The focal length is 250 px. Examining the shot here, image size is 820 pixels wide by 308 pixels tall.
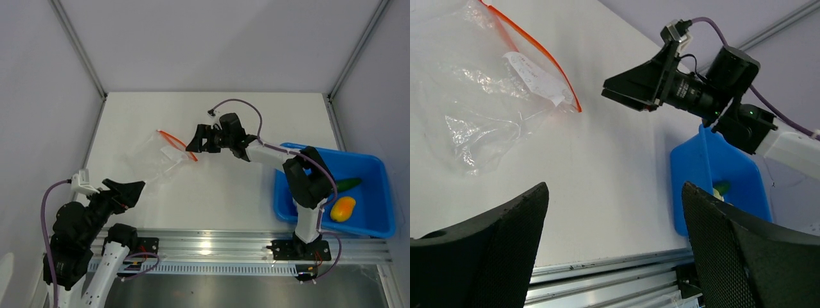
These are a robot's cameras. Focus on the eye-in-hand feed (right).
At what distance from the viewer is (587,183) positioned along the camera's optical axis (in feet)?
1.591

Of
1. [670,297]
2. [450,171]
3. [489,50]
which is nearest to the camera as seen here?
[450,171]

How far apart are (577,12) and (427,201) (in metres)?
0.553

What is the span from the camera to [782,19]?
2.816 ft

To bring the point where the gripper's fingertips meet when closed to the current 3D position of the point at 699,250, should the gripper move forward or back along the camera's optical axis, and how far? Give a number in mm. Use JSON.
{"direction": "back", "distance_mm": 33}

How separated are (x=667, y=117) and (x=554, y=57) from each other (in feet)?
1.287

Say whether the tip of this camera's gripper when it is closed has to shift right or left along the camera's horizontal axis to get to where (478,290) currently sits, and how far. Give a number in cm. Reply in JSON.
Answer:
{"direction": "left", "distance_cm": 4.0}

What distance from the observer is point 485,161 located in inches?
14.48

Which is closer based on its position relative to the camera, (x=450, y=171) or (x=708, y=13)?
(x=450, y=171)

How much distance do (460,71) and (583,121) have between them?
9.15 inches

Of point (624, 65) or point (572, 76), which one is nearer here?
point (572, 76)

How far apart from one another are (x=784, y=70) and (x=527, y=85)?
0.856m

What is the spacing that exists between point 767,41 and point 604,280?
0.973m

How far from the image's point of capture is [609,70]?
0.651 m

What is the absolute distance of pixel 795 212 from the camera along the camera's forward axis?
0.772 metres

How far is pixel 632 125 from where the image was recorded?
644mm

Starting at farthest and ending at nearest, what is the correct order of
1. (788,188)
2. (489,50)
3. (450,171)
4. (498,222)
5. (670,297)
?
1. (788,188)
2. (670,297)
3. (489,50)
4. (450,171)
5. (498,222)

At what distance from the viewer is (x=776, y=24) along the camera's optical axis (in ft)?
2.859

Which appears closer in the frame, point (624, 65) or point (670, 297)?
point (670, 297)

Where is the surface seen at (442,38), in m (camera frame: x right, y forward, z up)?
(-0.269, 0.380, 0.180)

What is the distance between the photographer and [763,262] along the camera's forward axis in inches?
2.61

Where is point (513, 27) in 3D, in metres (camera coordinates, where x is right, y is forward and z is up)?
(-0.200, 0.477, 0.246)

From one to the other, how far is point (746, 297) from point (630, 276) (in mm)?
458

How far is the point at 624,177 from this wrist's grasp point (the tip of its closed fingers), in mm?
414

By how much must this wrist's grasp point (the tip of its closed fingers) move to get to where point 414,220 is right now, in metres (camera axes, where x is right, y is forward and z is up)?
(-0.239, 0.144, -0.059)

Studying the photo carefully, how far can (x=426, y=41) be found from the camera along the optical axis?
0.363 m

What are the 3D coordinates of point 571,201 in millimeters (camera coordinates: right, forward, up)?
(-83, 449, -81)
